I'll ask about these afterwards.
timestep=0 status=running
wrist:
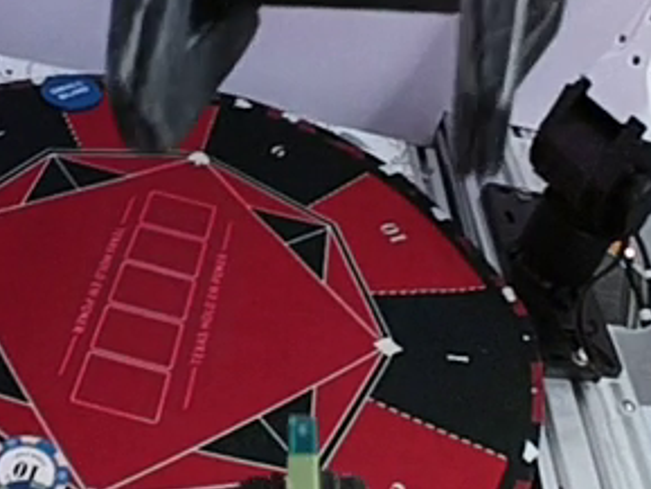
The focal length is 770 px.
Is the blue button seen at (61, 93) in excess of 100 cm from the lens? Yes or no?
No
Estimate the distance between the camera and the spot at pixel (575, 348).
About 49.7 cm
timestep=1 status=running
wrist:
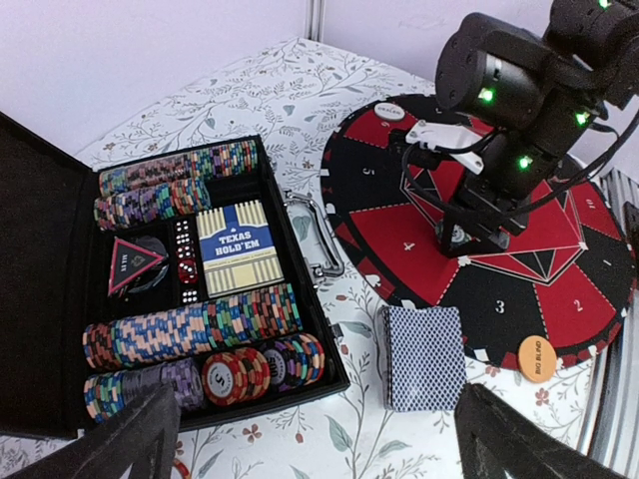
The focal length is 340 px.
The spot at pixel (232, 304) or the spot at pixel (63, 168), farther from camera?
The spot at pixel (63, 168)
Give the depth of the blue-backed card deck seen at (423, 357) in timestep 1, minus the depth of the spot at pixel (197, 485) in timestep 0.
-11.7 cm
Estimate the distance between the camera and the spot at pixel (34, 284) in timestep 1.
About 21.7 cm
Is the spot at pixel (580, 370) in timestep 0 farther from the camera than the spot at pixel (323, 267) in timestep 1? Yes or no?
Yes
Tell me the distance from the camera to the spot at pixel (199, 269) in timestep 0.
About 47.5 cm
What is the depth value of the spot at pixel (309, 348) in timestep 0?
About 45.0 cm
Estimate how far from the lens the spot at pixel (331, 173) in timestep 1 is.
About 40.0 cm
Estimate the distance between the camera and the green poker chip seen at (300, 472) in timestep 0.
About 8.9 cm
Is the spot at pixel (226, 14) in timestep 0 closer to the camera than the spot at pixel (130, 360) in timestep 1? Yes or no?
Yes
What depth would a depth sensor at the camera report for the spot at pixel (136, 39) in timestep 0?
About 9.3 cm
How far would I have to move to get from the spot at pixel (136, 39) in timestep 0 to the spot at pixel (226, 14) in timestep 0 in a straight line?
About 4.8 cm
